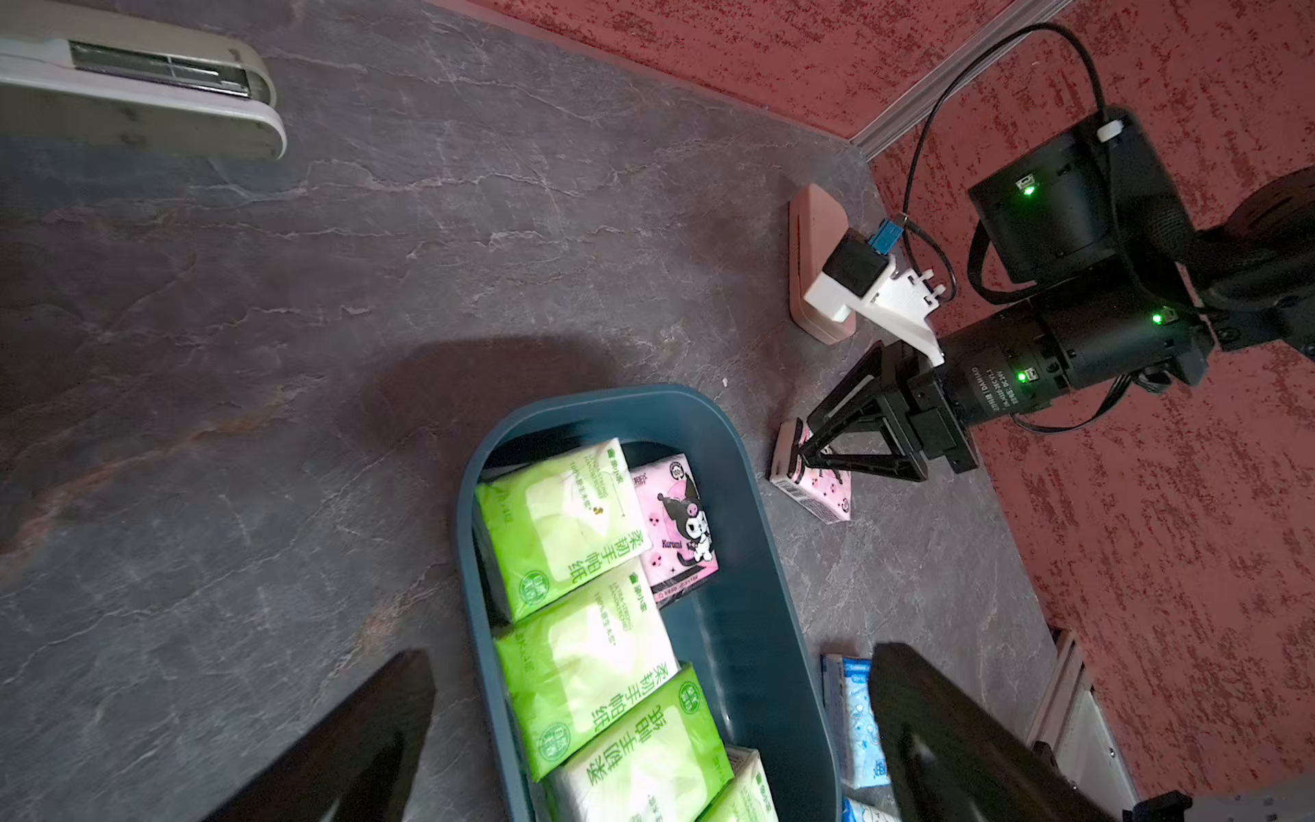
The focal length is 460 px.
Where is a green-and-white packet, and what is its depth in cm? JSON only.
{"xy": [586, 657], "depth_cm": 19.0}
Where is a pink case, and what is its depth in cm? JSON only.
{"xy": [678, 560], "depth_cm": 26.3}
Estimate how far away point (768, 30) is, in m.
0.482
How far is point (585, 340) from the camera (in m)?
0.308
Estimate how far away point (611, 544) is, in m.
0.209
